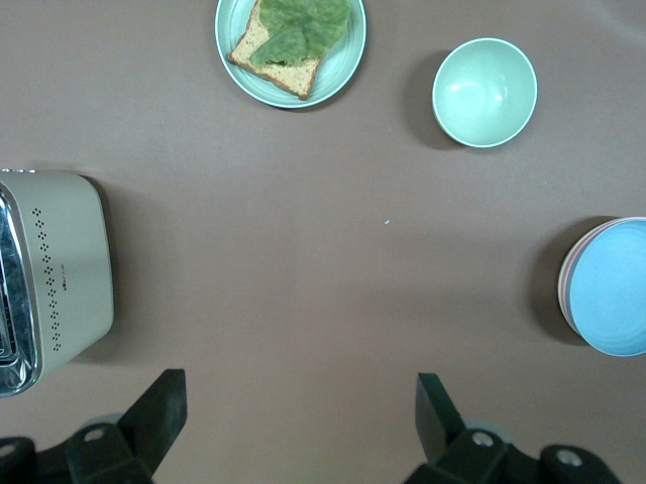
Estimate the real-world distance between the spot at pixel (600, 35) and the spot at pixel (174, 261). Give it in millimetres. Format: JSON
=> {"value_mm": 681}
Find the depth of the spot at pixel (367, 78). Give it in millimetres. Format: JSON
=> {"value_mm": 541}
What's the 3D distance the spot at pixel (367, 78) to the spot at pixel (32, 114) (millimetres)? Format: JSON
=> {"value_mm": 472}
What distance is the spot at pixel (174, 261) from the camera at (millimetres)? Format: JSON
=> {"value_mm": 580}
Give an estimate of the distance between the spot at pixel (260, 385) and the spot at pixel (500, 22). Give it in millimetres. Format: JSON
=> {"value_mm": 632}
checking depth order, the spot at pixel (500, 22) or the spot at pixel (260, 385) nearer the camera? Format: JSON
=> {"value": "spot at pixel (500, 22)"}
